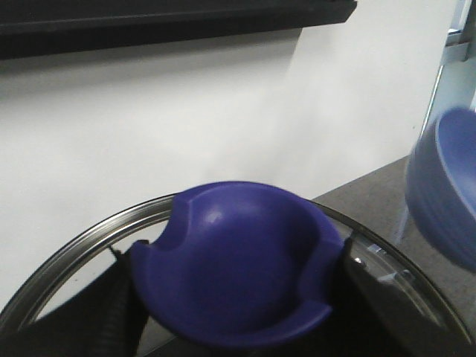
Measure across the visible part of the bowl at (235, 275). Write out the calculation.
True size ≈ 5.8 cm
Edge pixels: (132, 246), (330, 281)
Size in the image = √((330 - 132)² + (281 - 246)²) = 201 px
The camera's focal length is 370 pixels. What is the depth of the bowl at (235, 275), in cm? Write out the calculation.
Depth = focal length × true size / size in the image = 370 × 5.8 / 201 = 10.7 cm
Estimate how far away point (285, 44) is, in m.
0.465
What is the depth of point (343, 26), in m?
0.514
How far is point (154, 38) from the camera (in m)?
0.298
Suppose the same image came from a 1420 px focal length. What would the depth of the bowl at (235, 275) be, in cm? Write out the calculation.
Depth = focal length × true size / size in the image = 1420 × 5.8 / 201 = 41.0 cm
